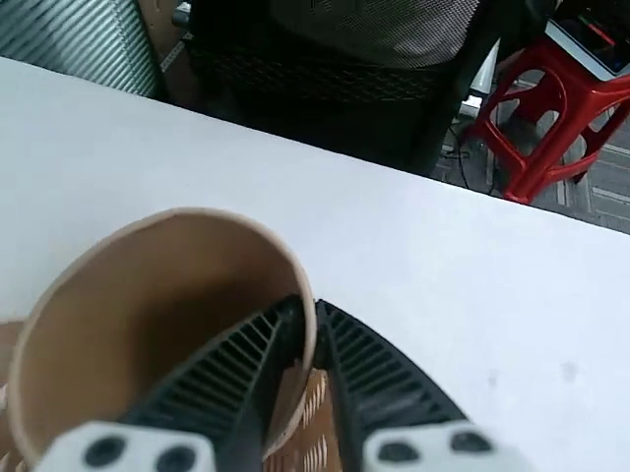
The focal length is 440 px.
Q1. Which one's further back, the spot at (60, 353) or the dark chair @ (335, 59)?
A1. the dark chair @ (335, 59)

Q2. Depth estimate for the spot at (74, 120), please.
A2. approximately 41.6 centimetres

Q3. what is distance of the spot at (498, 232) to the camera
A3. approximately 41.5 centimetres

Q4. the spot at (421, 326) vs the spot at (343, 106), which is further away
A4. the spot at (343, 106)

Q5. What's the range from the camera to the spot at (595, 187)?
A5. approximately 142.2 centimetres

Q6. please estimate depth for the spot at (573, 271)
A6. approximately 40.5 centimetres

